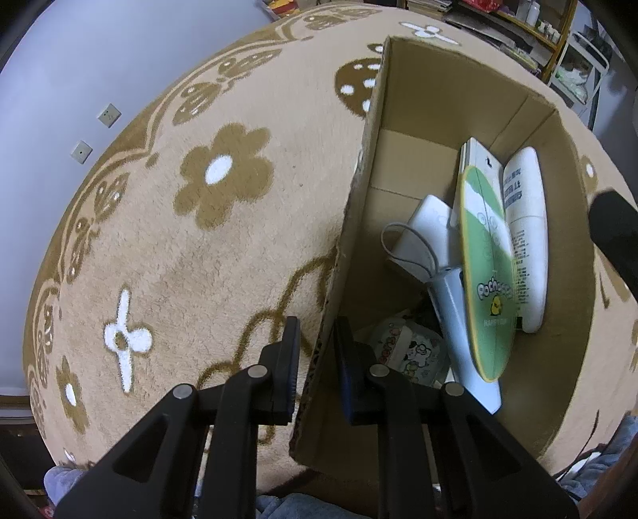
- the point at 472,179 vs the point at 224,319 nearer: the point at 472,179
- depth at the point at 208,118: 25 cm
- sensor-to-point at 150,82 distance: 37 cm
